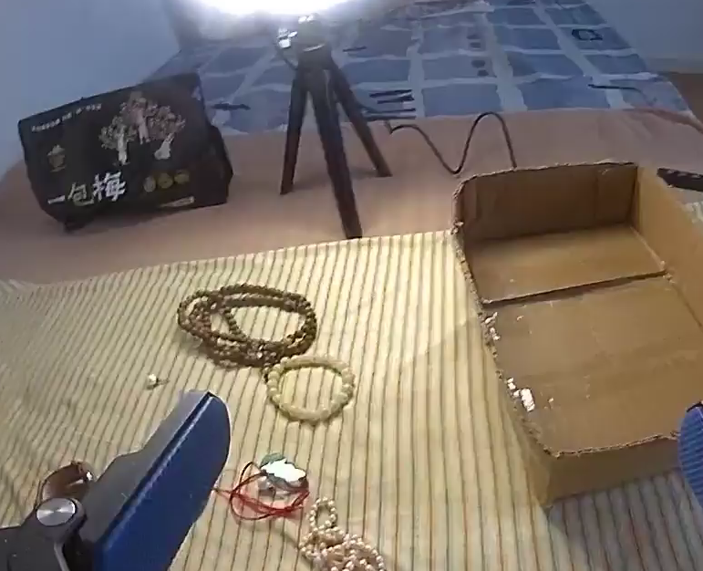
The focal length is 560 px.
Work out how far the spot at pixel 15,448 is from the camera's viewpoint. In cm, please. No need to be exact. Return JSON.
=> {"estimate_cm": 37}
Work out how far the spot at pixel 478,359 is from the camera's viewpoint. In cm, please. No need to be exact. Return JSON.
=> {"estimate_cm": 38}
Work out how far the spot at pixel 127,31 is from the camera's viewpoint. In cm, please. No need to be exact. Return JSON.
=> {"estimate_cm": 104}
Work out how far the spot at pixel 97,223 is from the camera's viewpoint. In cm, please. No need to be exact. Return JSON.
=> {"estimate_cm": 62}
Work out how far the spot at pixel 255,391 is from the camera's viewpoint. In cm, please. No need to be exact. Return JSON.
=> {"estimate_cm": 39}
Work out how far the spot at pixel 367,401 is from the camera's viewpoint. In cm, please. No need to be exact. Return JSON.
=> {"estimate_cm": 37}
